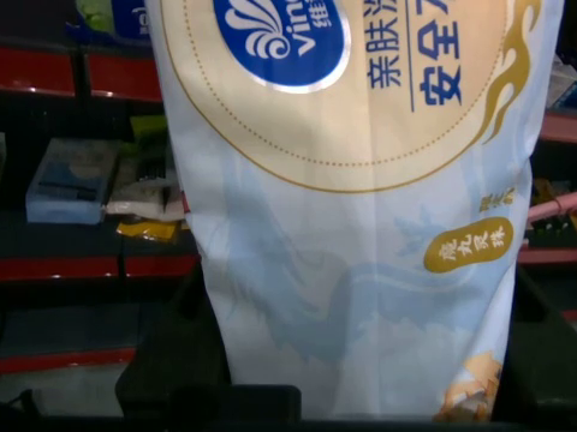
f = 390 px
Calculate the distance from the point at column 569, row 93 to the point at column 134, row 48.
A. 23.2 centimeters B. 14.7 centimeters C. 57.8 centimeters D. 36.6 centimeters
C
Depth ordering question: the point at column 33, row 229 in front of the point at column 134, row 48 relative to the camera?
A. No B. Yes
A
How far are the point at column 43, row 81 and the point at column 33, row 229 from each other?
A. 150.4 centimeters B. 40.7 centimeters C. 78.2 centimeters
B
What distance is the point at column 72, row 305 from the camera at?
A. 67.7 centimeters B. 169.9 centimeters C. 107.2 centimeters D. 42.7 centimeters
C
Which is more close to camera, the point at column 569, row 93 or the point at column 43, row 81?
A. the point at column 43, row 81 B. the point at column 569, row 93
A
